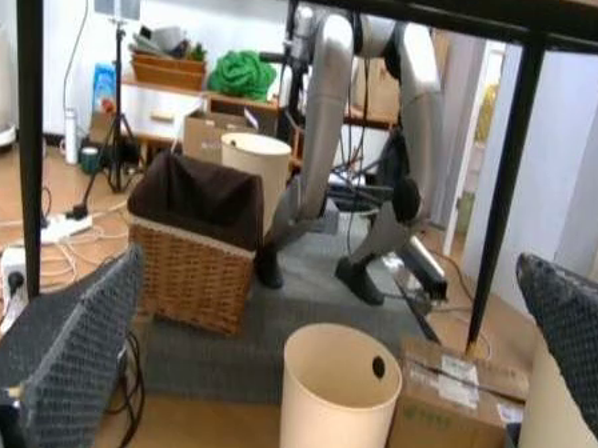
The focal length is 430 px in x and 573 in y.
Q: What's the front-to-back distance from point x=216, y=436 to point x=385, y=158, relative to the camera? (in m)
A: 1.53 m
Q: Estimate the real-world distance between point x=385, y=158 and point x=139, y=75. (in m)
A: 1.38 m
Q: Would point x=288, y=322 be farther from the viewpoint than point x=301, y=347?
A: yes
